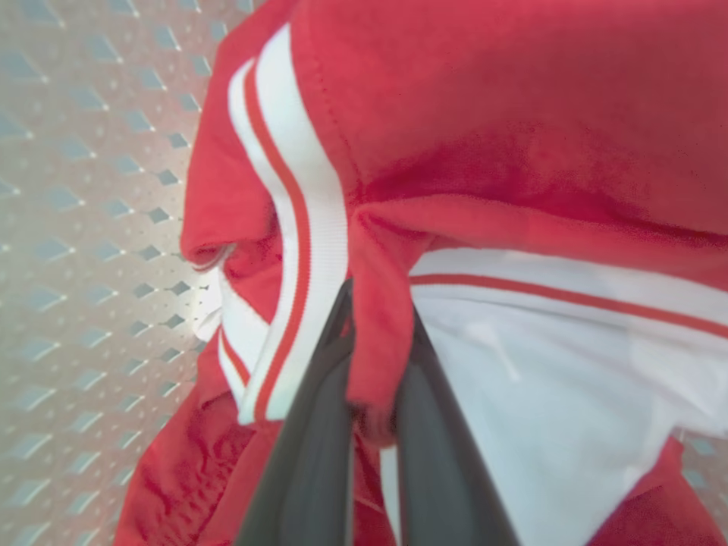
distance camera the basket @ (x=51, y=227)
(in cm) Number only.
10
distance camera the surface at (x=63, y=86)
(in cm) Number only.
9
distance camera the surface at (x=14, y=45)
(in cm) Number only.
8
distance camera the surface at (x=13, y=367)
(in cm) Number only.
9
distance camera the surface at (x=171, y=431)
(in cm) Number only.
14
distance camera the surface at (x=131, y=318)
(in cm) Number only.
13
